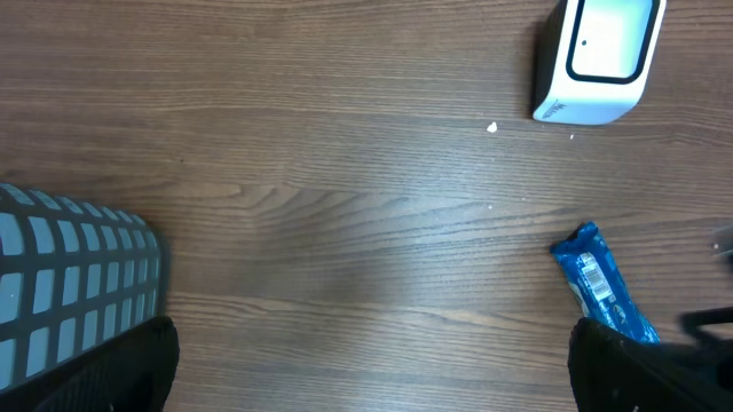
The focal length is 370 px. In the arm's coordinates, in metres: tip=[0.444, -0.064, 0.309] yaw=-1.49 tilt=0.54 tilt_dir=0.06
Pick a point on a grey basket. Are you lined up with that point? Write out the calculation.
Grey basket: at (83, 252)
Going straight down, the gripper lands at: (363, 263)
Error right in the image: about -0.196 m
Error up in the image: about 0.015 m
Image right, in the arm's axes = (cos(yaw), sin(yaw)) = (cos(-1.49), sin(-1.49)) = (0.081, -0.997)
Image up, in the arm's axes = (-sin(yaw), cos(yaw)) = (0.997, 0.081)
Move = error right * image right + error up * image up = -0.196 * (0.081, -0.997) + 0.015 * (0.997, 0.081) = (-0.001, 0.197) m
New position = tip + move = (0.444, -0.064) + (-0.001, 0.197) = (0.443, 0.133) m
Distance to move = sqrt((-0.001)^2 + 0.197^2) = 0.197 m
Lined up (within 0.02 m)? 0.197 >= 0.02, so no
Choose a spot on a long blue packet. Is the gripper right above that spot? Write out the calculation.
Long blue packet: at (584, 256)
Going straight down, the gripper lands at: (363, 263)
Error right in the image: about 0.223 m
Error up in the image: about 0.010 m
Image right, in the arm's axes = (cos(yaw), sin(yaw)) = (cos(-1.49), sin(-1.49)) = (0.081, -0.997)
Image up, in the arm's axes = (-sin(yaw), cos(yaw)) = (0.997, 0.081)
Move = error right * image right + error up * image up = 0.223 * (0.081, -0.997) + 0.010 * (0.997, 0.081) = (0.028, -0.222) m
New position = tip + move = (0.444, -0.064) + (0.028, -0.222) = (0.472, -0.286) m
Distance to move = sqrt(0.028^2 + (-0.222)^2) = 0.224 m
Lined up (within 0.02 m)? 0.224 >= 0.02, so no
